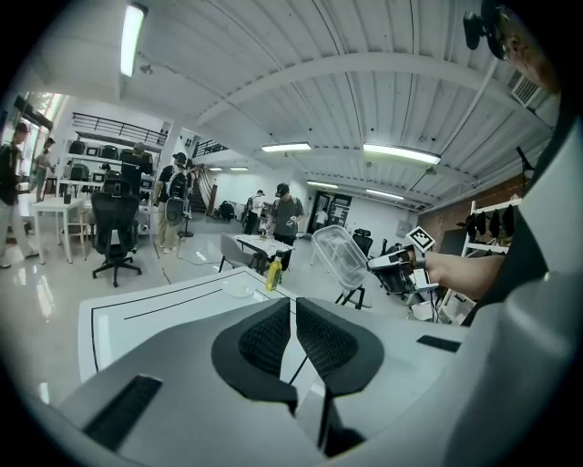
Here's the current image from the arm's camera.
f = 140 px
### From the camera, how far is the surface at <358, 167>, in metres? No need to be exact. Reply in plain English.
The surface at <358, 167> appears at a camera distance of 3.7 m.

### Now find how far the surface at <404, 305> is from the surface at <252, 135>. (Unit: metres) No need to be exact. Reply in plain English.
The straight-line distance between the surface at <252, 135> and the surface at <404, 305> is 5.7 m.

### Which one's further back, the surface at <405, 135> or the surface at <398, 204>? Reply in plain English.
Of the two, the surface at <405, 135> and the surface at <398, 204>, the farther is the surface at <398, 204>.

### Estimate the distance between the camera and the surface at <252, 135>. (Unit: metres) No need to be exact. Reply in plain English.
In camera coordinates, the surface at <252, 135> has a depth of 3.2 m.

### Report the point-to-point distance between the surface at <398, 204> and the surface at <358, 167>. (Unit: metres) No need to be exact. Reply in plain English.
The distance from the surface at <398, 204> to the surface at <358, 167> is 2.5 m.

### What distance separates the surface at <404, 305> from the camera, in metres? No need to be exact. Reply in plain English.
The surface at <404, 305> has a depth from the camera of 2.4 m.

